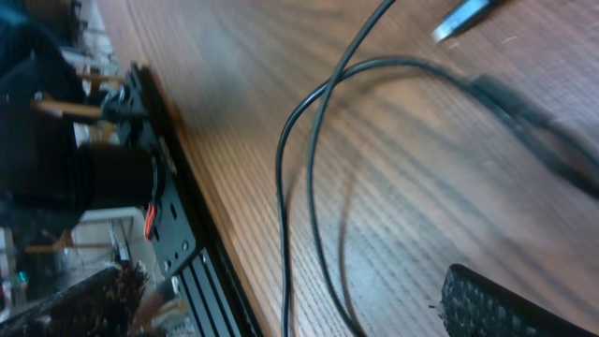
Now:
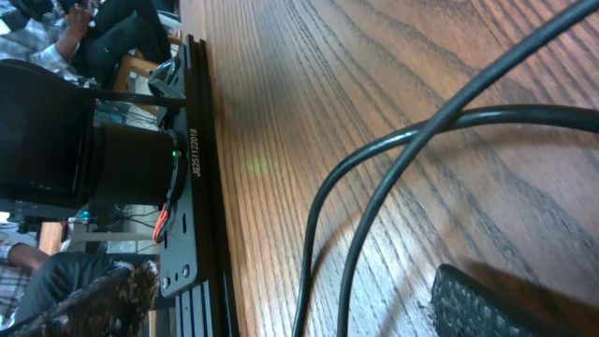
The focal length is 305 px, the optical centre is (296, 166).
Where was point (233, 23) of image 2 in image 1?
[173, 46]
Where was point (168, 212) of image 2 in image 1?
[155, 209]
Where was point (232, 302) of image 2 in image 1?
[228, 260]
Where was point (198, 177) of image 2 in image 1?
[176, 173]
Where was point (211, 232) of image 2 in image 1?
[196, 215]
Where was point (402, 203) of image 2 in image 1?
[333, 138]
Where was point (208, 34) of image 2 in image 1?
[149, 59]
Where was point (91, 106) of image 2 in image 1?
[73, 129]
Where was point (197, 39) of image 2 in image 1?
[140, 65]
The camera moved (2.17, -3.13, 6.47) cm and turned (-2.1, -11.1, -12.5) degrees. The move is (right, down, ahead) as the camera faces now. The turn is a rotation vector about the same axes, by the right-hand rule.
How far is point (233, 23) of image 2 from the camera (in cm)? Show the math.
In image 1: (173, 46)
Lens distortion: small
Corrected for the turn = (173, 46) rotated by (2.1, 11.1, 12.5) degrees = (264, 22)
Parallax in x = 264 - 233 = 31 px
Pixels from centre = 264 - 296 = -32 px
Depth = (focal length · move right - pixels from centre · move ahead) / parallax = (305 · 2.17 - (-32) · 6.47) / 31 = (661.85 - (-207.04)) / 31 = 868.89 / 31 = 28.0 cm
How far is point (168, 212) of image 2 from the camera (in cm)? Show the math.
In image 1: (155, 209)
Lens distortion: small
Corrected for the turn = (155, 209) rotated by (2.1, 11.1, 12.5) degrees = (217, 172)
Parallax in x = 217 - 168 = 49 px
Pixels from centre = 217 - 296 = -79 px
Depth = (focal length · move right - pixels from centre · move ahead) / parallax = (305 · 2.17 - (-79) · 6.47) / 49 = (661.85 - (-511.13)) / 49 = 1172.98 / 49 = 23.9 cm
